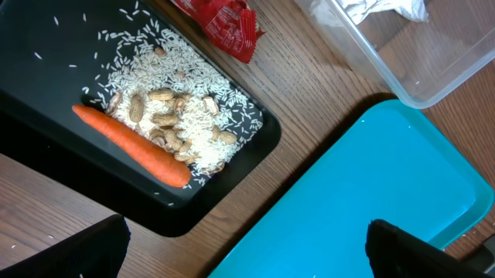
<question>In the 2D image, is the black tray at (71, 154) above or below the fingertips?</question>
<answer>above</answer>
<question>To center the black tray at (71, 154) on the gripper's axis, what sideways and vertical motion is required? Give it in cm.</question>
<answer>left: 18.8 cm / down: 5.9 cm</answer>
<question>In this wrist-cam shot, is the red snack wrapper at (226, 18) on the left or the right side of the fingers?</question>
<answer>left</answer>
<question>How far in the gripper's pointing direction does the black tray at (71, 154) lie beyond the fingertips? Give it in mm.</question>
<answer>160 mm</answer>
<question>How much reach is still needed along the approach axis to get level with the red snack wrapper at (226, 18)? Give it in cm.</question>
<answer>16.4 cm</answer>
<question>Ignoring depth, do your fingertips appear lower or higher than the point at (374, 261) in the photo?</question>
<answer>higher</answer>
